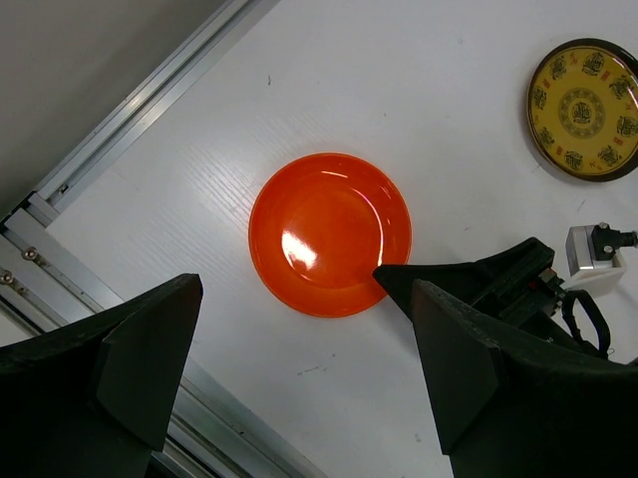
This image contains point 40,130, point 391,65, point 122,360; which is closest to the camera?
point 122,360

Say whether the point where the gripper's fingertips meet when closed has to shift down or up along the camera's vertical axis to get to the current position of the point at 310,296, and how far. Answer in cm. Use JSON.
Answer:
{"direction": "down", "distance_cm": 3.3}

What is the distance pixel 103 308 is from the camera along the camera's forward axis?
1.137 feet

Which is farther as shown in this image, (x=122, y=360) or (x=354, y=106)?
(x=354, y=106)

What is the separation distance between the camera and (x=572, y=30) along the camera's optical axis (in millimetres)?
418

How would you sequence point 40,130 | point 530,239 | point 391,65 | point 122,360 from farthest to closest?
1. point 391,65
2. point 40,130
3. point 530,239
4. point 122,360

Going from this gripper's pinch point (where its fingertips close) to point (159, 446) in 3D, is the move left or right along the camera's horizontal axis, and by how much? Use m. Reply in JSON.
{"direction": "left", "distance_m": 0.041}

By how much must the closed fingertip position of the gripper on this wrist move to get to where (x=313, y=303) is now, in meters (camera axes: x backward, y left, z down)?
(-0.212, -0.001, 0.039)

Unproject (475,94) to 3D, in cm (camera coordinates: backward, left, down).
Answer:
(-39.9, -16.0, -15.3)

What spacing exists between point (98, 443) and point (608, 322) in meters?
0.48

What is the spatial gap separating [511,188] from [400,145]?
12.6cm

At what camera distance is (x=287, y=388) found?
0.36 meters

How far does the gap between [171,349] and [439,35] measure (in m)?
0.40

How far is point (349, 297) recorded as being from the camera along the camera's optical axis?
367 mm

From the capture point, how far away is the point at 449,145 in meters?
0.39

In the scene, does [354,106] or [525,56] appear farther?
[525,56]

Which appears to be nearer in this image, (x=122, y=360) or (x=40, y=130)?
(x=122, y=360)

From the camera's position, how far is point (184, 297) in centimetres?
13.5

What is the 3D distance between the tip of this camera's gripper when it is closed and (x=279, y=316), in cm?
22.3

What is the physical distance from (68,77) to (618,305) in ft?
1.88

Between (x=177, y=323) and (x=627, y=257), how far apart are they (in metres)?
0.47

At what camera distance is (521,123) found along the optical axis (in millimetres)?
405

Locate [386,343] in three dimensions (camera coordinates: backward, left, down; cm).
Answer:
(-37.7, -6.5, 9.7)

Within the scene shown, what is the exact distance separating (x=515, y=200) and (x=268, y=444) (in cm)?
34.2

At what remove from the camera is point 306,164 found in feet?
1.18

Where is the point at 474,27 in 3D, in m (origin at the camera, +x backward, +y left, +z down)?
(-0.402, -0.161, -0.223)

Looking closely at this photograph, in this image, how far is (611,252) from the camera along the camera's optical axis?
27.4 cm
